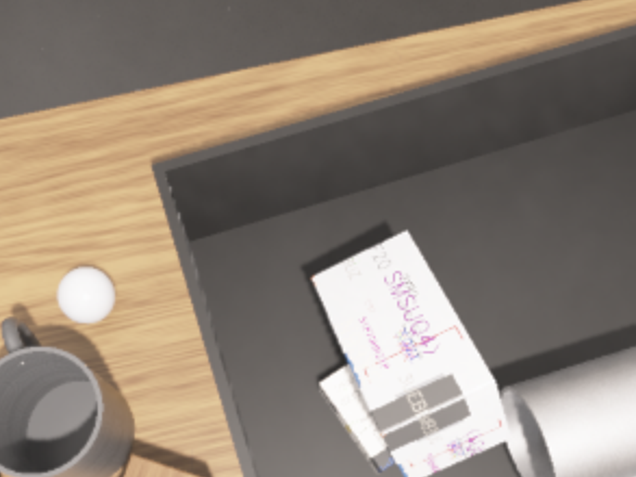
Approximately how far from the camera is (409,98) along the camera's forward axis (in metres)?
0.493

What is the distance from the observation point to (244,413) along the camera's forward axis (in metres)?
0.535

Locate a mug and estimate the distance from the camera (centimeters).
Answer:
[48,415], 52.8 centimeters

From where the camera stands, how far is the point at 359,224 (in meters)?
0.590

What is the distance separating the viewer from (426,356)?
0.433 metres

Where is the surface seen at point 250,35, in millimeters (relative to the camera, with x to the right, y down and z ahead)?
(-116, -337, 1377)

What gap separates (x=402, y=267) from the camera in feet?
1.570

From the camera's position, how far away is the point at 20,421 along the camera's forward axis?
0.510 m

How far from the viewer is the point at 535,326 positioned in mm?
566

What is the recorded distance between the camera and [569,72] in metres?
0.532
